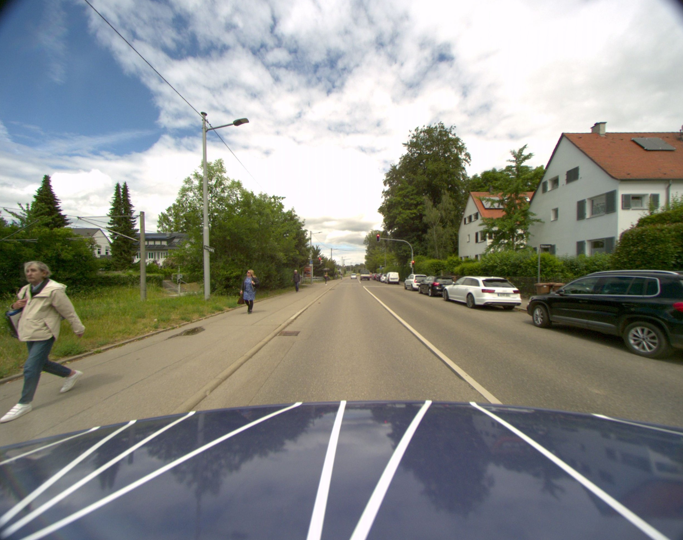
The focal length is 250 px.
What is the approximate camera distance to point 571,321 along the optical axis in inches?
243

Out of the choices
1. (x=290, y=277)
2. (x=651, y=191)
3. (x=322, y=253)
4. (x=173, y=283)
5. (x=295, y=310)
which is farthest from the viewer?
(x=322, y=253)

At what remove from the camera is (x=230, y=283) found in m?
13.6

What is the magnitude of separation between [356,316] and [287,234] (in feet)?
53.6

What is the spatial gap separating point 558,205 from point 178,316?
25.6 metres

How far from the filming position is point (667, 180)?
1484 centimetres

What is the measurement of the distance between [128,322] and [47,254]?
24.9 meters

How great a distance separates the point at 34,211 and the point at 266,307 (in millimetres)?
25443

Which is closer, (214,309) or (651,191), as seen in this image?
(214,309)

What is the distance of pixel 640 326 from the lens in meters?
4.86

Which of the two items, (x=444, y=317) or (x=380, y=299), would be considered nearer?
(x=444, y=317)

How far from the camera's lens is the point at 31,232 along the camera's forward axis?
21726 mm

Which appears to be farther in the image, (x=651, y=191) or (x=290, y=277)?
(x=290, y=277)

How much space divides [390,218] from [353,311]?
3631 centimetres

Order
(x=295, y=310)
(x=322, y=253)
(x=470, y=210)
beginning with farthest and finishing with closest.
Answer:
1. (x=322, y=253)
2. (x=470, y=210)
3. (x=295, y=310)

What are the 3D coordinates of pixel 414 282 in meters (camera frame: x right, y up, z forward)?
(6.48, -1.10, 22.27)

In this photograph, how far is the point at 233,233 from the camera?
41.5ft

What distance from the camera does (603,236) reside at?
15970 mm

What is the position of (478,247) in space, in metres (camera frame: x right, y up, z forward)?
(17.11, 2.82, 31.22)

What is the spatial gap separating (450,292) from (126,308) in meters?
14.7

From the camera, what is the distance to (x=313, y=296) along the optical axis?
695 inches

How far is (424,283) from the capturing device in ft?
62.0

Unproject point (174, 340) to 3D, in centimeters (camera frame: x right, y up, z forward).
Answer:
(-421, -178, 639)
